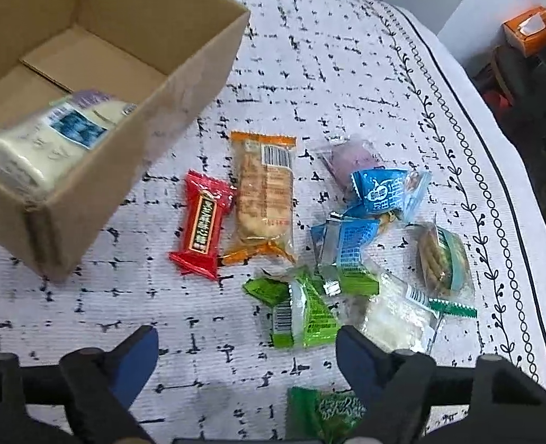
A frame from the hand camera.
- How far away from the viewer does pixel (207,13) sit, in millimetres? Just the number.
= 247
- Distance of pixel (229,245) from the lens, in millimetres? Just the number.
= 251
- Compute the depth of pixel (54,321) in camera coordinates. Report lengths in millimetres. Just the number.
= 192
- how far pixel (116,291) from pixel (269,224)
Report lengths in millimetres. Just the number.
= 102
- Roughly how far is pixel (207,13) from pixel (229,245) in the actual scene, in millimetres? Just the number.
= 163
